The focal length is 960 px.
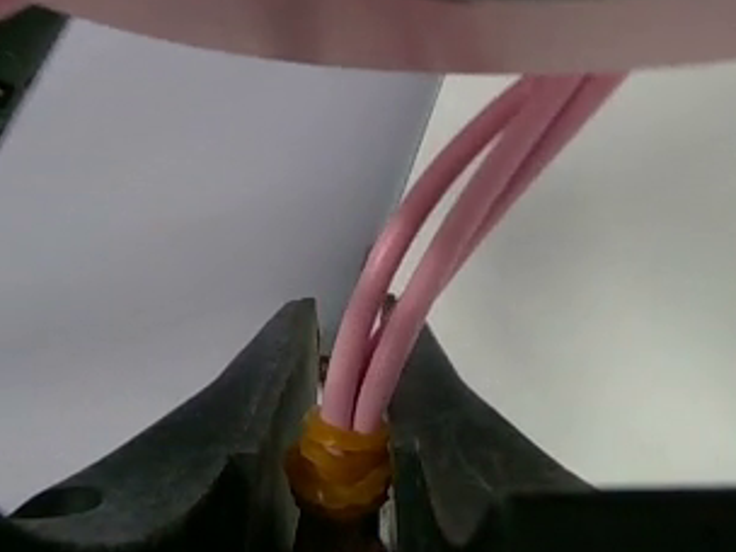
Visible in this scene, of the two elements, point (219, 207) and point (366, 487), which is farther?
point (219, 207)

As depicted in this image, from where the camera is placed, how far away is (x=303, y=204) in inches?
24.42

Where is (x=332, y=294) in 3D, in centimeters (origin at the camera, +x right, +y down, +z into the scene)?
(-2.4, 1.1, 65.2)

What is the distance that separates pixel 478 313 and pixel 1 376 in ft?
1.070

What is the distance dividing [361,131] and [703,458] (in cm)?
35.6

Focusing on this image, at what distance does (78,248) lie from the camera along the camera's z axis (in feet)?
1.940

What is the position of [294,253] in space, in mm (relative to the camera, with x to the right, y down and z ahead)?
(-48, -16, 631)

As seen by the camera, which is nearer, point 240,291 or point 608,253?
point 608,253

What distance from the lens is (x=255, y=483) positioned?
0.085m

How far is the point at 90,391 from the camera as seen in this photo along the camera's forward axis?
63.2 centimetres

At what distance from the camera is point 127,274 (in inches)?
23.91

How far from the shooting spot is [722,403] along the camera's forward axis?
0.305 m

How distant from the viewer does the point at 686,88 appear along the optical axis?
34.7cm

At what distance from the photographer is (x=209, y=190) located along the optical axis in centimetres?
60.0

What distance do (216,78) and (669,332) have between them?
341 mm

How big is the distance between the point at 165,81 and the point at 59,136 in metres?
0.070

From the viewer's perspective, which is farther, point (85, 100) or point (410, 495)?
point (85, 100)

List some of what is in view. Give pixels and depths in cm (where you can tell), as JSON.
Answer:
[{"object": "orange collar", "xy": [342, 466], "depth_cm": 10.0}, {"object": "thin pink cable", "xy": [458, 233]}]
